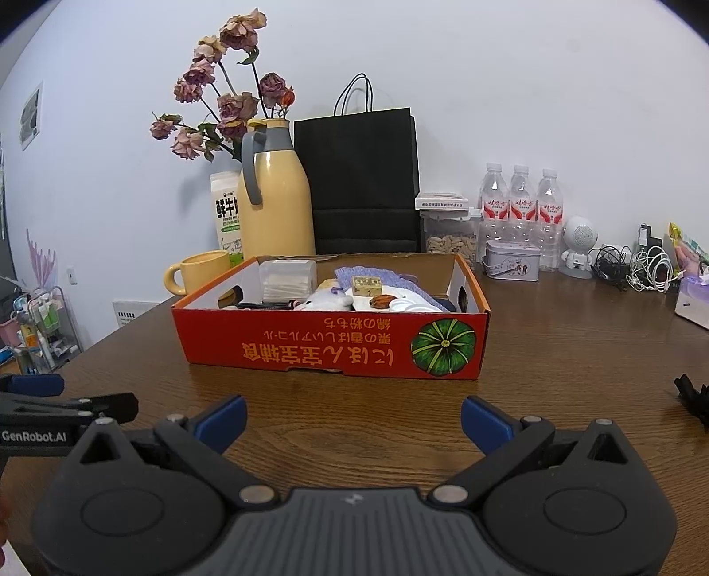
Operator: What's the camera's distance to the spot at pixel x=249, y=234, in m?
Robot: Close to 0.549 metres.
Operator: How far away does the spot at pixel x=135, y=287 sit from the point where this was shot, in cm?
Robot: The depth is 105.2 centimetres.
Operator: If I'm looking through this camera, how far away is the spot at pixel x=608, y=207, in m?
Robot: The camera is 0.560 metres from the spot at pixel x=608, y=207.
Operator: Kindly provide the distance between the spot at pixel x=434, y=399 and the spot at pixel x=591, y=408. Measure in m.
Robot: It comes to 0.152 metres.
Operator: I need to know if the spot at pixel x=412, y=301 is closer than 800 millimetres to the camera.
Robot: yes
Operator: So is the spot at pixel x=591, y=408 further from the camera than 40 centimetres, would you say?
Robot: no
